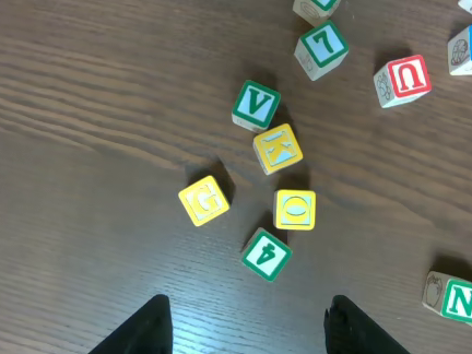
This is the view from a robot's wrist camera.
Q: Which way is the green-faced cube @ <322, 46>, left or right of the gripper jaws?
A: right
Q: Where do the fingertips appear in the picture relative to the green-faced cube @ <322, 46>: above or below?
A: below
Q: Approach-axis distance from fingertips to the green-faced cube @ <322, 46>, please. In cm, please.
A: about 22.7 centimetres
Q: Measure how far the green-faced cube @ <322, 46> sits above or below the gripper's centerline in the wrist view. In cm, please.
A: up 5.2 centimetres
